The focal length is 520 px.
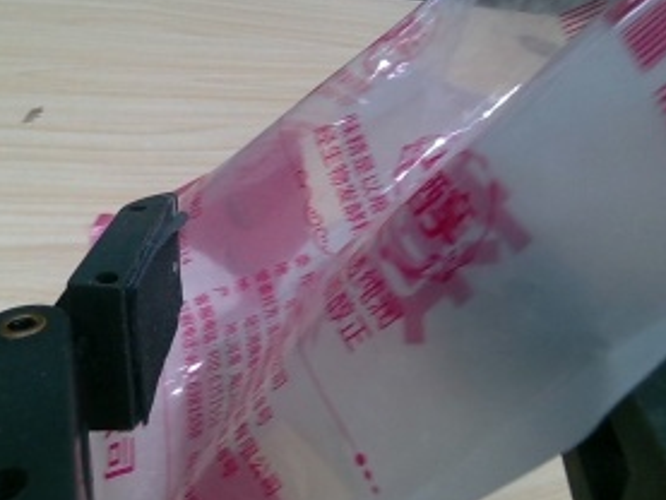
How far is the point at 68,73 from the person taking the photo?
0.923 feet

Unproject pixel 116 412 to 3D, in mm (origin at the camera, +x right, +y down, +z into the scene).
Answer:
(-35, 26, 80)

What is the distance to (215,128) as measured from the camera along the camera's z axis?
11.20 inches

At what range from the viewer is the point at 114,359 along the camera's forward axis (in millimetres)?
78

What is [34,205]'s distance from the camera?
211 mm

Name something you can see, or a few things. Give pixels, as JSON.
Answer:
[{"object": "bag", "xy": [484, 246]}]

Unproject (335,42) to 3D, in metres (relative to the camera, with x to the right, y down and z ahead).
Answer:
(0.001, -0.163, 0.407)

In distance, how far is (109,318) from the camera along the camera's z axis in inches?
3.01

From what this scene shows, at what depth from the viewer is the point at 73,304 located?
0.247 feet

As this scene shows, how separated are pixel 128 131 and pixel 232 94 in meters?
0.075

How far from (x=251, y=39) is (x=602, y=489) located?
363 millimetres

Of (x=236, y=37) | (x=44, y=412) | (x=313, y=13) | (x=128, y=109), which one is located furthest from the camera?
(x=313, y=13)

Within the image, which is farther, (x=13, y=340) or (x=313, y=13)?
(x=313, y=13)

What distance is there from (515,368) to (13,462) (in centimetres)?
5.7

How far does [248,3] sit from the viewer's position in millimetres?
414

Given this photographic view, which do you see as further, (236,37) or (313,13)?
(313,13)

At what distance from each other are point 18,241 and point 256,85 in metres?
0.184

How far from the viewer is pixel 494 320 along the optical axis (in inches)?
2.55
